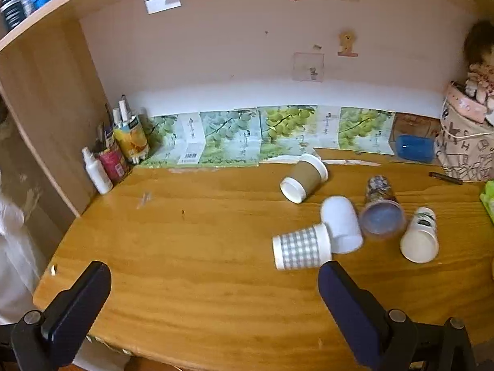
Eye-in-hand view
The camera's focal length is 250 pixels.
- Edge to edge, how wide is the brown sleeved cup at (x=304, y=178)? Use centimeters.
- It's about 6.1 cm across.
